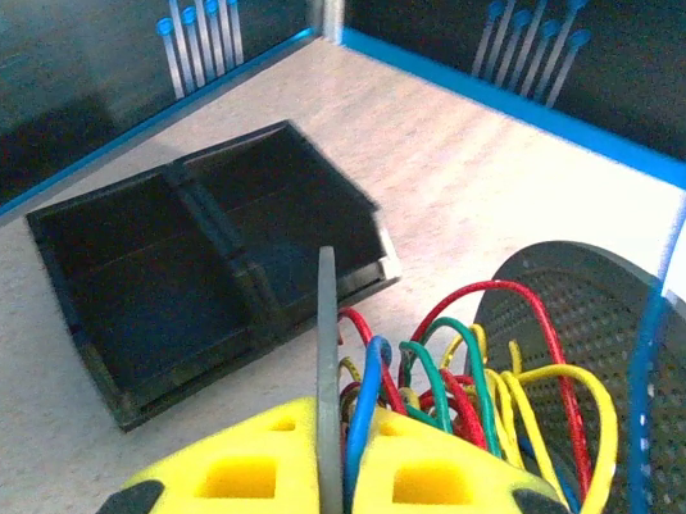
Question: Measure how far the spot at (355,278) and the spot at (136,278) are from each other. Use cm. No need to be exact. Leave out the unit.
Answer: 19

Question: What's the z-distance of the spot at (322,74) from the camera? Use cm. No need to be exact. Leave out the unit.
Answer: 67

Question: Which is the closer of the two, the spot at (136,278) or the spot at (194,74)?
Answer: spot at (136,278)

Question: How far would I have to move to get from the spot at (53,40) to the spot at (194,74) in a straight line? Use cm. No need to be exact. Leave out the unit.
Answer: 19

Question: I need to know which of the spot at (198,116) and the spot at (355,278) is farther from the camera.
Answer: spot at (198,116)

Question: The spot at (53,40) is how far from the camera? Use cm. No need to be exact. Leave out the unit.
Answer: 46

